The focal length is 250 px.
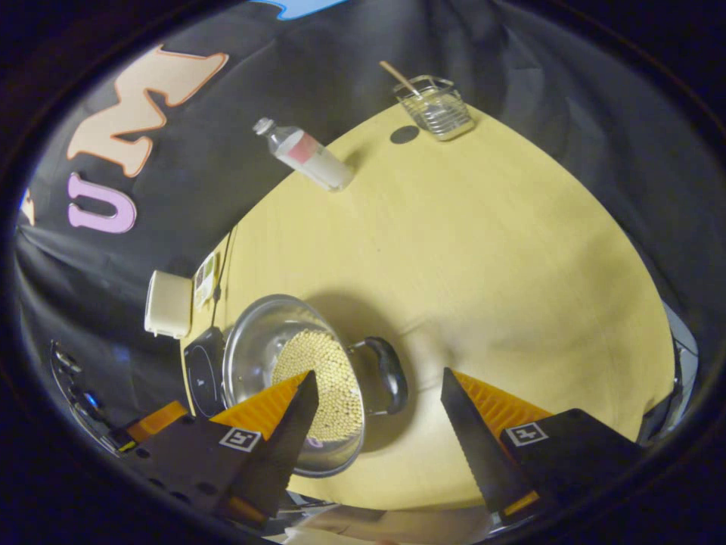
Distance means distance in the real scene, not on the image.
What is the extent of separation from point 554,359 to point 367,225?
29.7 centimetres

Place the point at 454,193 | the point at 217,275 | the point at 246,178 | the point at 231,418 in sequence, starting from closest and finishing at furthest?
the point at 231,418
the point at 454,193
the point at 246,178
the point at 217,275

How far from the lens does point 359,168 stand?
405 mm

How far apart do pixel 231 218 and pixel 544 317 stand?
29.82 inches

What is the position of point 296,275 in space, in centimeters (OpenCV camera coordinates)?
(-11.3, 0.5, 40.1)

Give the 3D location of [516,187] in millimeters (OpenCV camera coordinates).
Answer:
(177, -115, 228)

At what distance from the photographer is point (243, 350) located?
32.1cm

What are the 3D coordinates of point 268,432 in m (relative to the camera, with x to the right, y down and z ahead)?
(-0.040, 0.073, 0.073)

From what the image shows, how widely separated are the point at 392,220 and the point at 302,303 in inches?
6.65

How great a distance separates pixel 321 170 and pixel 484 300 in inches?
12.71

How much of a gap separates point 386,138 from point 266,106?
265 millimetres

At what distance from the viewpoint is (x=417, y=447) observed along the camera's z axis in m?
0.194

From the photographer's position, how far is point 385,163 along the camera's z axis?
372mm

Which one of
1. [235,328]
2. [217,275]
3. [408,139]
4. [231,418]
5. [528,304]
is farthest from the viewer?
[217,275]

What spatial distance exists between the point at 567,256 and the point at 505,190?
11.5cm

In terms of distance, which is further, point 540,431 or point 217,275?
point 217,275

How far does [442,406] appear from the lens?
200 mm

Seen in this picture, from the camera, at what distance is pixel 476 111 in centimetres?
29.5

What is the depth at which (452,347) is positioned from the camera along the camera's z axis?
0.717 feet

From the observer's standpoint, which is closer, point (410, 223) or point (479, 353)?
point (479, 353)

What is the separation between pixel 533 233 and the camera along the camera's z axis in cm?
20.3

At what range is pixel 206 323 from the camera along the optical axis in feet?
1.959

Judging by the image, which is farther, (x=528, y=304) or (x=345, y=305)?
(x=345, y=305)
